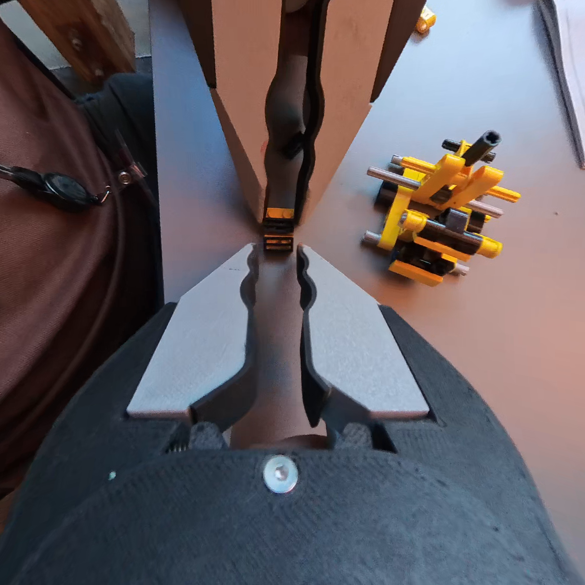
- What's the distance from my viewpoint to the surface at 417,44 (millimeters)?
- 177 mm
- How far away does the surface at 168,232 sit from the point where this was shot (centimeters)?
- 15.9 cm
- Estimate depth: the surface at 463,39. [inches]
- 7.0 in
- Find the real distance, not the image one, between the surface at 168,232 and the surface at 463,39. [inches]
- 8.6 in
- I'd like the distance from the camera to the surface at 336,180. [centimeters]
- 16.6 cm
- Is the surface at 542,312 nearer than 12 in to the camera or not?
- yes
